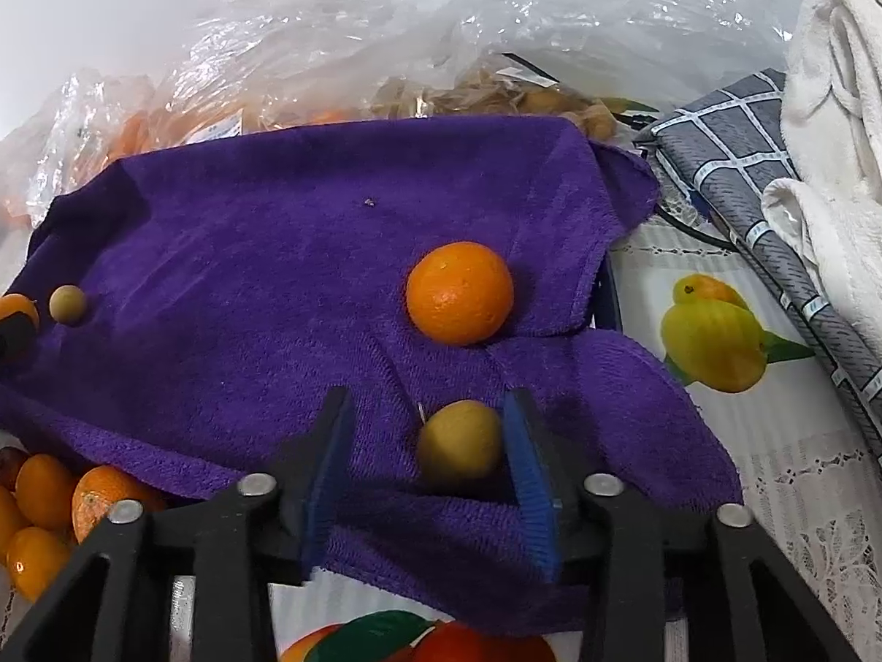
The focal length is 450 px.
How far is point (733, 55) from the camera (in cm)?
20.7
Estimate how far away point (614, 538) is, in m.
0.060
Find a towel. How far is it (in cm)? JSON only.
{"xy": [244, 270], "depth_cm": 21.7}
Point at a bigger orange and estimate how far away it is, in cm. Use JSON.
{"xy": [458, 293], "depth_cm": 15.2}
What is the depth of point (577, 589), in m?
0.088
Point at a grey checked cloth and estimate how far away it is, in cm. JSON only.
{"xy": [722, 145], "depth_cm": 19.1}
